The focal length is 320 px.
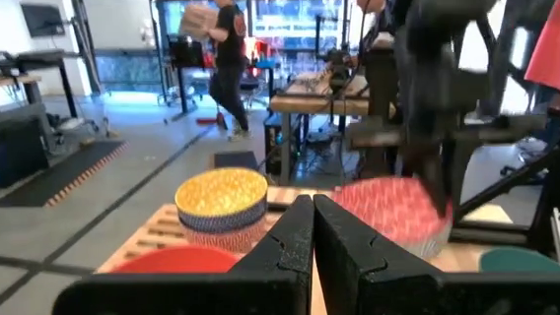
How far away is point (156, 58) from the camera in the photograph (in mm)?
4793

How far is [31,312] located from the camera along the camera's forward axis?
1521 millimetres

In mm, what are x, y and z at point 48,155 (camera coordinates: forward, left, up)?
(3225, 2349, 27)

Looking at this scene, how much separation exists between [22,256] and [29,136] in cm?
138.5

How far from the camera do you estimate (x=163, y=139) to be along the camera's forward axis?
12.234 ft

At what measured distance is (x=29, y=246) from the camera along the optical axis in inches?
77.78

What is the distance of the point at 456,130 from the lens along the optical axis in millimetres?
309

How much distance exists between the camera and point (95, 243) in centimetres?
199.4

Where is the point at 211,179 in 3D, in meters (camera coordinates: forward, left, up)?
(0.480, 0.103, -0.033)

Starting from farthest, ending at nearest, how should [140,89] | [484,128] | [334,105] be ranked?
1. [140,89]
2. [334,105]
3. [484,128]

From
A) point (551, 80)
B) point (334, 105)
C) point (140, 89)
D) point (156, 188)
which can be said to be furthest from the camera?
point (140, 89)

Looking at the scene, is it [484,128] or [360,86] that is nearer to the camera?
[484,128]

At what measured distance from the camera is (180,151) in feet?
11.203

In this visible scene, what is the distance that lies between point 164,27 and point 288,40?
1.835m

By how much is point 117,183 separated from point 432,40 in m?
2.893

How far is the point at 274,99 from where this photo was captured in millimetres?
2026

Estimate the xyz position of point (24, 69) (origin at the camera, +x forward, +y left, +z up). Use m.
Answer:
(3.194, 2.585, 0.893)

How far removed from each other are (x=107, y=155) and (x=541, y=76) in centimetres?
452.7

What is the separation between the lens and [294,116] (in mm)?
2240

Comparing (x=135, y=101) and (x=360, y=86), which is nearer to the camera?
(x=360, y=86)

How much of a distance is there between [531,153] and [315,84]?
243.0 cm

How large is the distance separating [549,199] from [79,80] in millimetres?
5270

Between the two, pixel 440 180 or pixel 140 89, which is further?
pixel 140 89
